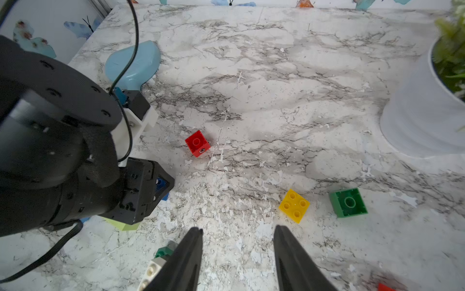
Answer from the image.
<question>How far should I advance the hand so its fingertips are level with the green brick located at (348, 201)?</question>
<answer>105 millimeters.</answer>
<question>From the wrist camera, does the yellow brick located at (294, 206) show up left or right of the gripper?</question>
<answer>Right.</answer>
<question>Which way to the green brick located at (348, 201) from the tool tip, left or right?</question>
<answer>Right.</answer>
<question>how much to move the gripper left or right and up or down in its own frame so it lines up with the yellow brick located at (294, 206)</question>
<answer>84 millimeters right, 85 millimeters down.</answer>
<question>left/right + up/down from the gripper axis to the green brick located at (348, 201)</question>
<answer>155 millimeters right, 76 millimeters down.</answer>
